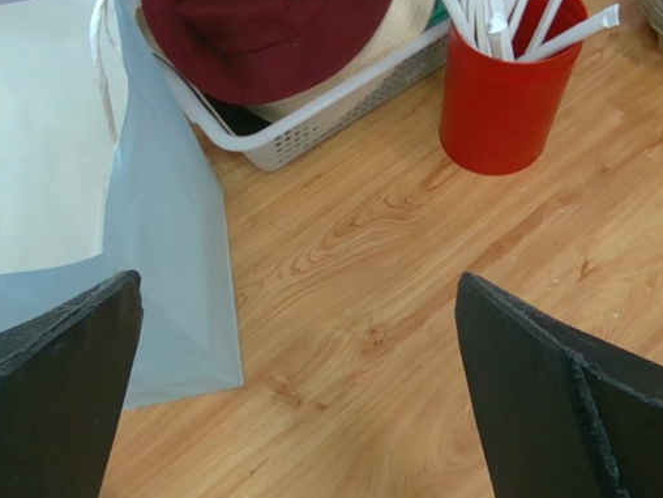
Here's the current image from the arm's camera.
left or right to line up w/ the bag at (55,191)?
left

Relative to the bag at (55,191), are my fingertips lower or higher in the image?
lower

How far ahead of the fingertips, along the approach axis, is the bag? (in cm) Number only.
23.8

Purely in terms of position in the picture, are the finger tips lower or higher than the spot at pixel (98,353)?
higher

